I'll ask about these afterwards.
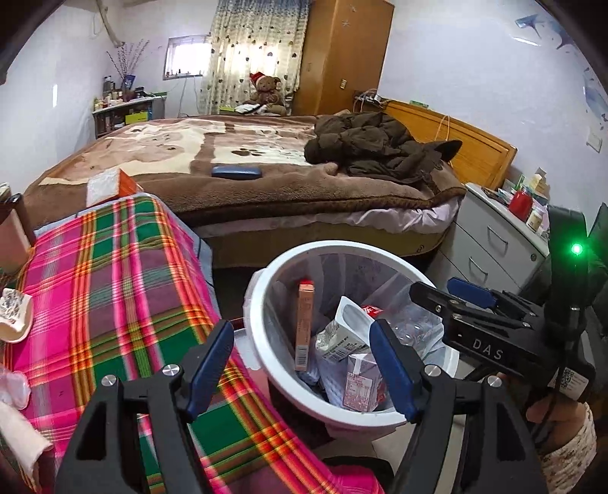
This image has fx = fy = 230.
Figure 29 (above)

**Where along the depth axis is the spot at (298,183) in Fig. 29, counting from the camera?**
Roughly 0.575 meters

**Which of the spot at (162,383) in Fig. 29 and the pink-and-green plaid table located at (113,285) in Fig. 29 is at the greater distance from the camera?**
The pink-and-green plaid table located at (113,285) in Fig. 29

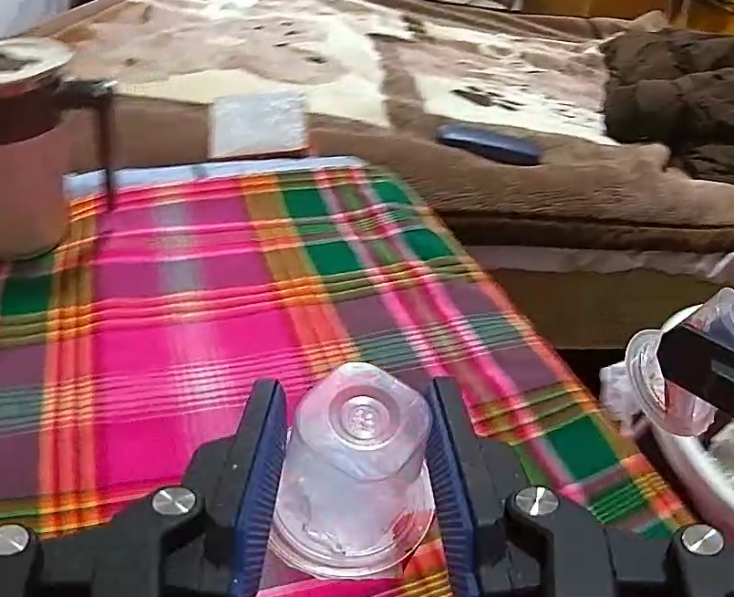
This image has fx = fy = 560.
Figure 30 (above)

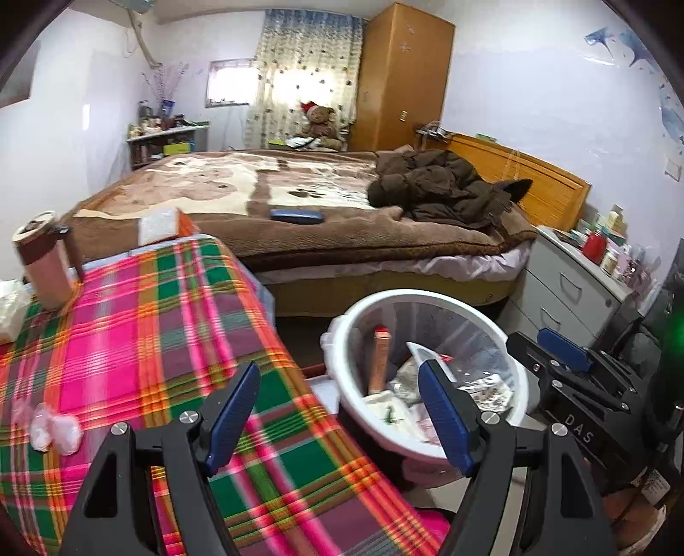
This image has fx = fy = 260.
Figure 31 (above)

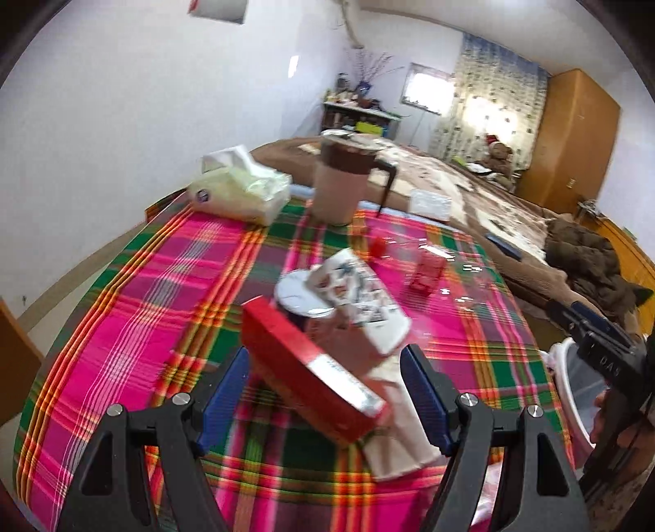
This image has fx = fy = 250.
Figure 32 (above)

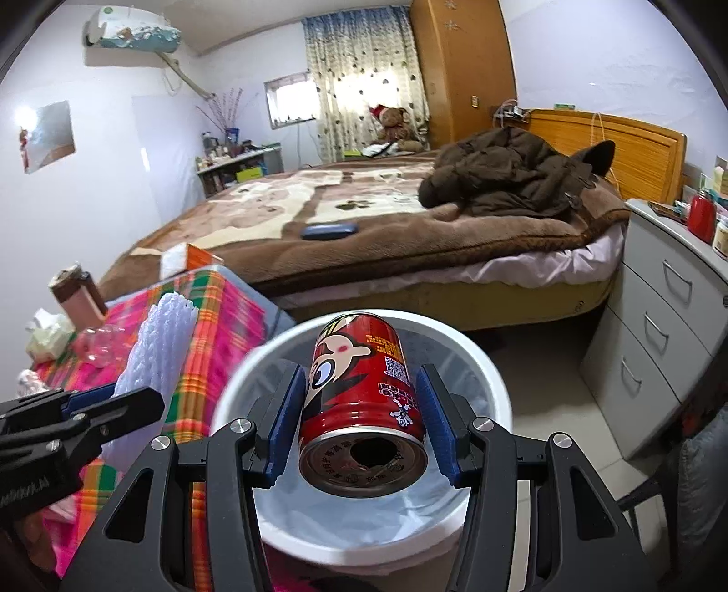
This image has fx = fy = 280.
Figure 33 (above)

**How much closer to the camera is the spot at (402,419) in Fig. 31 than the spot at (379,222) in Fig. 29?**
0.405 meters

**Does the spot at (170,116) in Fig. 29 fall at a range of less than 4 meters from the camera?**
Yes

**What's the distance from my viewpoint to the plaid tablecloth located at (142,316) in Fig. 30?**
Roughly 0.310 meters

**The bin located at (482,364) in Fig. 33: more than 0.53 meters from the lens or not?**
No

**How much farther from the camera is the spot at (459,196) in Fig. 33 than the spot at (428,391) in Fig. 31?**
0.592 meters

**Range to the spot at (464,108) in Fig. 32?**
Roughly 1.752 meters

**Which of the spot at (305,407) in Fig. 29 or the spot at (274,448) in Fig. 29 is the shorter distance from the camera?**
The spot at (274,448) in Fig. 29

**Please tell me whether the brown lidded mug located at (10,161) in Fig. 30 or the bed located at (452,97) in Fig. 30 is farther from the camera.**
The bed

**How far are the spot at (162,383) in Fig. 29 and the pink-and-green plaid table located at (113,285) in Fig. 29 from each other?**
Roughly 0.210 meters

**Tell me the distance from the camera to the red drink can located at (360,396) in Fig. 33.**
Roughly 0.093 meters

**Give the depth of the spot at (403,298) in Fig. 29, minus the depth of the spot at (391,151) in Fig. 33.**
-1.765 meters

